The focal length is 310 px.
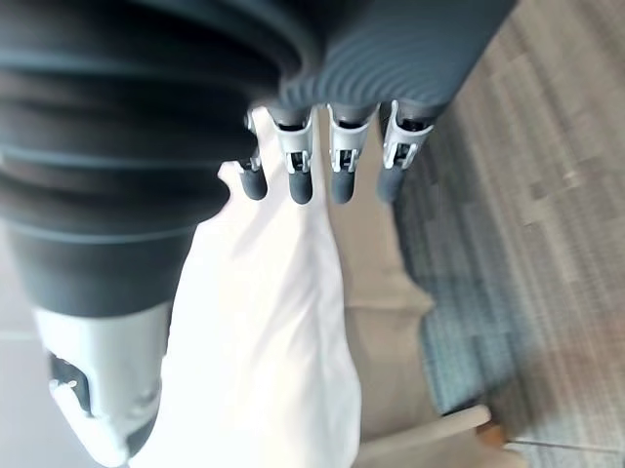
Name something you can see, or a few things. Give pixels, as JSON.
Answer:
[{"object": "duvet", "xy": [274, 332]}]

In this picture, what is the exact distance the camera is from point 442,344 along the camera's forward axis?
740mm

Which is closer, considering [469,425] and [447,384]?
[469,425]

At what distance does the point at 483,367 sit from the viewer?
666 millimetres

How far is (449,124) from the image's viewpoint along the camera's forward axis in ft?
2.656

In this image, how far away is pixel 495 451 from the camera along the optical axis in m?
0.508

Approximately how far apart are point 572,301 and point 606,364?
0.372 feet

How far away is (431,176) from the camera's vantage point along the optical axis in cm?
82.9

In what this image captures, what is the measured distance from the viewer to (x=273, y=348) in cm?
35.1

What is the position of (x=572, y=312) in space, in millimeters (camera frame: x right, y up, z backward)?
(509, -118, -570)

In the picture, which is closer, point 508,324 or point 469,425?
point 469,425

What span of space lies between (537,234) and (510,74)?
384mm

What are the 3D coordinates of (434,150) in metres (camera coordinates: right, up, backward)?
(0.367, 0.265, -0.833)

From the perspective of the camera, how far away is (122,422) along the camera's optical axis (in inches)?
2.90

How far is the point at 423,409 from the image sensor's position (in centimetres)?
47.8

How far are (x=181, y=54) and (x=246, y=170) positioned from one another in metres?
0.105

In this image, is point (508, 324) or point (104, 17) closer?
point (104, 17)

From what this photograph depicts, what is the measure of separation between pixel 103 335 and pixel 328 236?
1.218 feet
